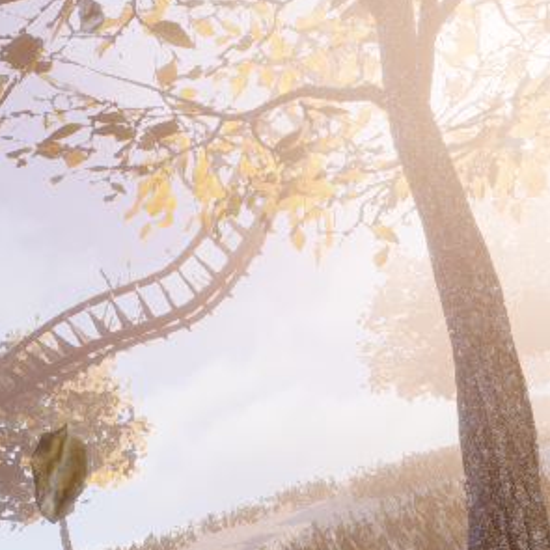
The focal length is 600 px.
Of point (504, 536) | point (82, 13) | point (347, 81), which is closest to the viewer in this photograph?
point (82, 13)

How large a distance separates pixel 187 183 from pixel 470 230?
22.9 feet

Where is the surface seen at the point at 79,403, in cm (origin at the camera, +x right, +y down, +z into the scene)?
(-837, 556, 2433)

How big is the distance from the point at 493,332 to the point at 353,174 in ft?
12.0

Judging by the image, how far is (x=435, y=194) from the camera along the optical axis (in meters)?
4.82

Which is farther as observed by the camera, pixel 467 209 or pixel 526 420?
pixel 467 209

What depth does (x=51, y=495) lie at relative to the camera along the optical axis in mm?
2364

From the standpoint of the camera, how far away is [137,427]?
24.7 metres

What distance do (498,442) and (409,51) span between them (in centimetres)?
317

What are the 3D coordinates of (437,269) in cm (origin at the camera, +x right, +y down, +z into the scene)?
(122, -1, 471)

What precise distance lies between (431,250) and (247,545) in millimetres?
24307

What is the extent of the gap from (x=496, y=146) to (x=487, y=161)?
308mm

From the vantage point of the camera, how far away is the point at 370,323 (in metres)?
53.1

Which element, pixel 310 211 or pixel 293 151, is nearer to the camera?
pixel 293 151

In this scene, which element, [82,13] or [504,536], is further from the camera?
[504,536]

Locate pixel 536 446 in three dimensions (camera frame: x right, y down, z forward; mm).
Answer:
(1757, 1190, 4061)

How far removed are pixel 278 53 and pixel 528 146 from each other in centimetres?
680

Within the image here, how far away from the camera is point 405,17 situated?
5244 millimetres

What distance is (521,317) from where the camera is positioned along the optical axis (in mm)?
33280

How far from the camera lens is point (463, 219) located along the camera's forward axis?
473 centimetres

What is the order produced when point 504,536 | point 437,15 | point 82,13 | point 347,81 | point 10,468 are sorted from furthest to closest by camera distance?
point 10,468 → point 347,81 → point 437,15 → point 504,536 → point 82,13

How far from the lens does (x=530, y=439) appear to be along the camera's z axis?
4.02 m

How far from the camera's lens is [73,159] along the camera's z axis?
596 centimetres
